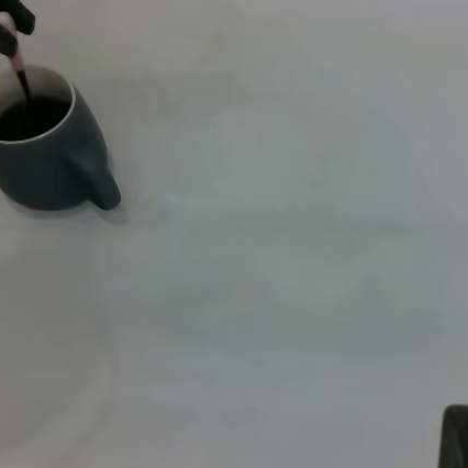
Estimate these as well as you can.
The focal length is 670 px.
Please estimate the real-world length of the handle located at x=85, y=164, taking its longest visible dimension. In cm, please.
5.7
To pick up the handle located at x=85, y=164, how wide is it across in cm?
2.4
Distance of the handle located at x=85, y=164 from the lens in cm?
53.5
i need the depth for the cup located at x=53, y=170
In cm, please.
53.8
